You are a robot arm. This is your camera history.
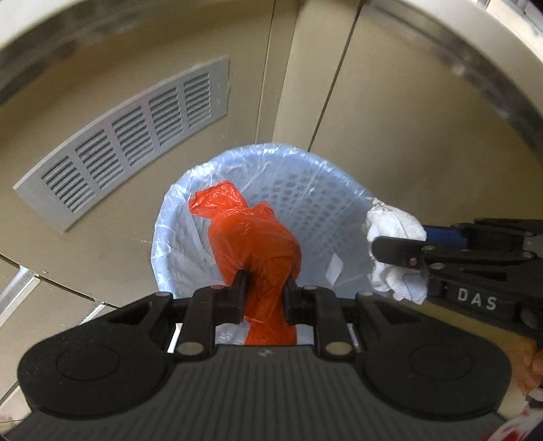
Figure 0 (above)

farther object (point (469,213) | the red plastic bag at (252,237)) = Point (469,213).
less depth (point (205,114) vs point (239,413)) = Point (239,413).
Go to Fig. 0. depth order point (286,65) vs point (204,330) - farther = Point (286,65).
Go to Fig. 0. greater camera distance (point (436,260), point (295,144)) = Point (295,144).
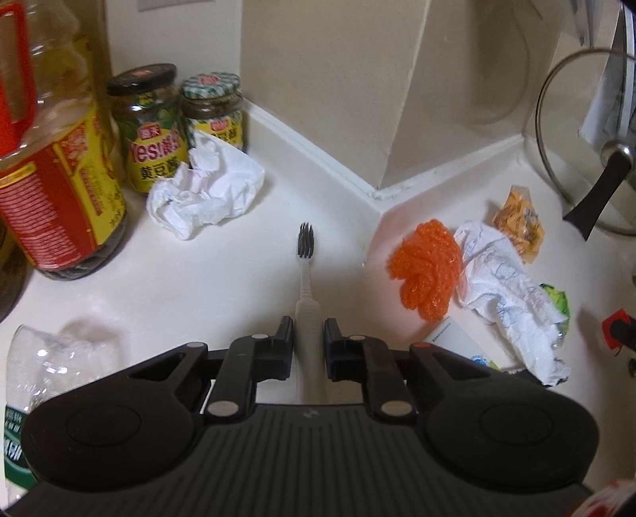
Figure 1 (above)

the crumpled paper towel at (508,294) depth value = 0.183 meters.
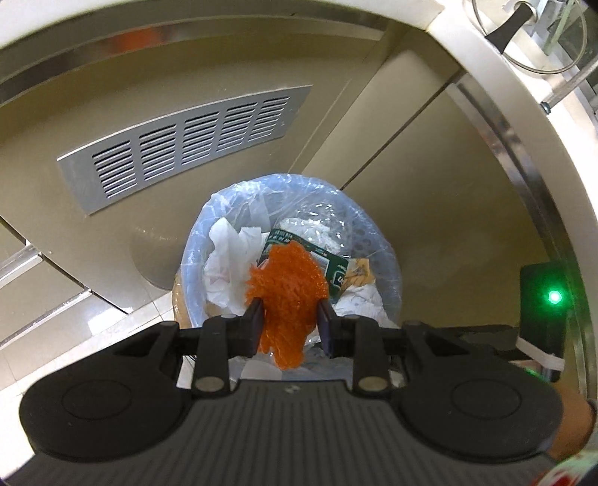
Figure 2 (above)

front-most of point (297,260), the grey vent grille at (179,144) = Point (297,260).
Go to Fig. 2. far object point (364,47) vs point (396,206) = Point (396,206).
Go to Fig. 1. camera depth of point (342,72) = 0.186 meters.
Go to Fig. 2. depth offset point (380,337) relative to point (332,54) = -0.122 meters.
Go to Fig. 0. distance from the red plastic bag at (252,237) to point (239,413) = 0.112 meters.
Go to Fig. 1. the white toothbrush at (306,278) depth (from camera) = 0.223 meters.
